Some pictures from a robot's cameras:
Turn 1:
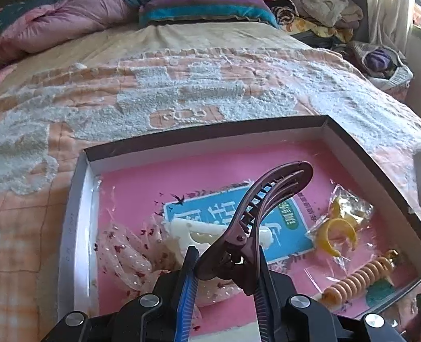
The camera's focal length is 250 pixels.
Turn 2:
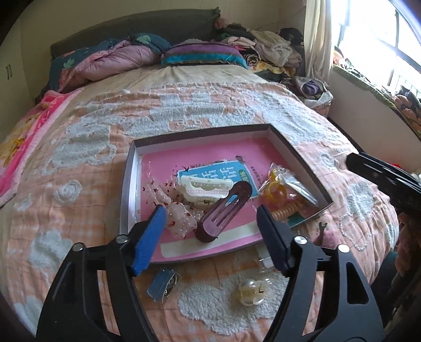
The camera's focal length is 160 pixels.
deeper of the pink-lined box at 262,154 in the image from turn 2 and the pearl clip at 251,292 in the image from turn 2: The pink-lined box
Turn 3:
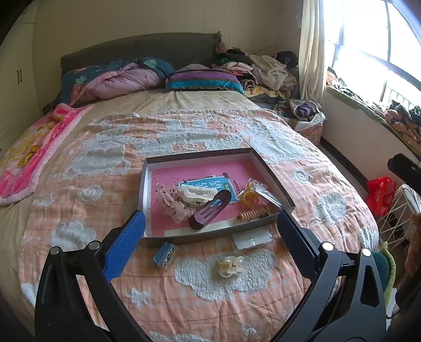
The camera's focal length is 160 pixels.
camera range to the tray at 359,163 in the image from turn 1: 24.7 cm
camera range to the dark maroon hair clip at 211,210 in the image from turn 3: 30.7 cm
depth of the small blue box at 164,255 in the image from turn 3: 21.7 cm
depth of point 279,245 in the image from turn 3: 26.9 cm
